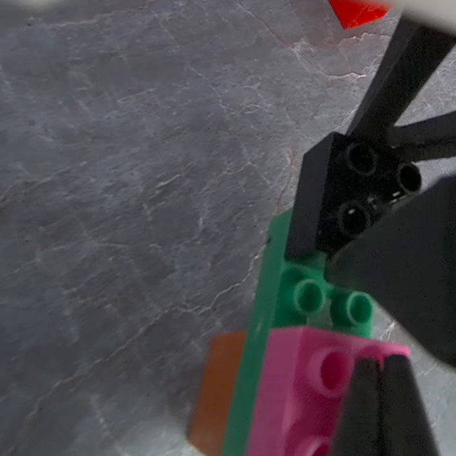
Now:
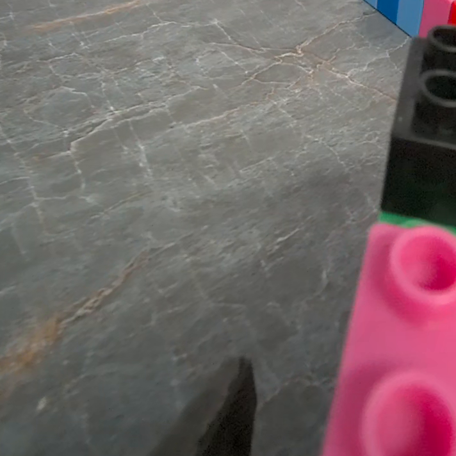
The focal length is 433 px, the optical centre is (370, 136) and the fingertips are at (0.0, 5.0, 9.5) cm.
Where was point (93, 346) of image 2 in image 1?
out of view
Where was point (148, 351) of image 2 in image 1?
[37, 285]
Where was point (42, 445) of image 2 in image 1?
out of view
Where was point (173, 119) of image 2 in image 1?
[30, 13]
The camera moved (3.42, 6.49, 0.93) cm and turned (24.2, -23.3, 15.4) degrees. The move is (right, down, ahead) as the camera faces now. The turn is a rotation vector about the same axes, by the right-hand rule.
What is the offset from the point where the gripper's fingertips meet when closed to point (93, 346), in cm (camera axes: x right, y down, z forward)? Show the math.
In image 1: out of view, so can't triangulate
Depth by eye ≈ 11.8 cm
Right of the camera ≈ -7.6 cm
Down from the camera ≈ 5.4 cm
From the fingertips = (right, down, depth) − fingertips = (-7.6, 5.4, 11.8) − (0.0, 5.0, 9.5) = (-7.6, 0.4, 2.3) cm
Between the fingers? no
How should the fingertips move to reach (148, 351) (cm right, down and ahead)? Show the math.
In image 1: (37, 285)
Lens distortion: small
Corrected for the turn = (37, 285) rotated by (-24.2, 23.3, -15.4) degrees = (282, 555)
Parallax in y = 555 − 351 = 204 px
Pixels from centre = 555 − 136 = 419 px
Depth = (focal length × move down − pixels from centre × move ahead) / parallax = (433 × 6.49 − 419 × 0.93) / 204 = (2810.17 − 389.67) / 204 = 2420.5 / 204 = 11.9 cm
Right of the camera ≈ -6.1 cm
Down from the camera ≈ 5.5 cm
From the fingertips = (right, down, depth) − fingertips = (-6.1, 5.5, 11.9) − (0.0, 5.0, 9.5) = (-6.1, 0.5, 2.4) cm
Between the fingers? no
